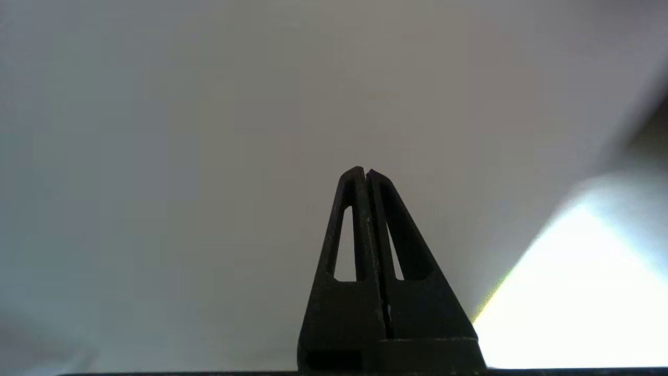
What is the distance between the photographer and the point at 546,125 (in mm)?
343

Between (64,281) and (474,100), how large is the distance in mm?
632

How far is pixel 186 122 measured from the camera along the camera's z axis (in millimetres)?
318

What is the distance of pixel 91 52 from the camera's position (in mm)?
260

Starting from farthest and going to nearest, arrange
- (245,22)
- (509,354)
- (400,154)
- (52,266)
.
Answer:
(509,354) → (52,266) → (400,154) → (245,22)

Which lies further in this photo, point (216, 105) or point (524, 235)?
point (524, 235)

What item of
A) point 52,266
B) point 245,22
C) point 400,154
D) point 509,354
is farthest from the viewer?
point 509,354

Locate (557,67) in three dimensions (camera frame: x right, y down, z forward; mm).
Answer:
(193, -114, 294)

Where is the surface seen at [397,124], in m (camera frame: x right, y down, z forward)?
(0.062, -0.073, 0.335)

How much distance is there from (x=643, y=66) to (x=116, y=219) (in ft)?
1.88

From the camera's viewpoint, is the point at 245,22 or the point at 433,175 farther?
the point at 433,175

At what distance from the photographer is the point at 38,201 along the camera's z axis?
15.15 inches

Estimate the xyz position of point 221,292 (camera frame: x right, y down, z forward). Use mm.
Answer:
(-200, 166, 595)

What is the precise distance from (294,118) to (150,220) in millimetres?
243

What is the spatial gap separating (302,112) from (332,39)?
7.4 cm

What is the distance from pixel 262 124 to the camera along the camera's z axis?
0.33 metres

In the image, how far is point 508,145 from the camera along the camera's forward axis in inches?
14.31

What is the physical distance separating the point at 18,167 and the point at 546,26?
0.51 metres

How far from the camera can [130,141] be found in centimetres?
32.9

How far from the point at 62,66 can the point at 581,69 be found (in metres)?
0.43

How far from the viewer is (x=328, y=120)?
12.87 inches

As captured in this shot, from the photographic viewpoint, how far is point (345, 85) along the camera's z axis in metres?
0.30

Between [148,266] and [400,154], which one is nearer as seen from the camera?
[400,154]
